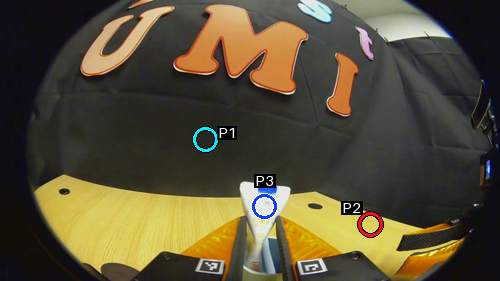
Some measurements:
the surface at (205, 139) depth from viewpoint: 0.421 metres
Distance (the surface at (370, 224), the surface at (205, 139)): 0.561 metres
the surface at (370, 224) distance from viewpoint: 0.289 metres
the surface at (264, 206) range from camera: 0.135 metres
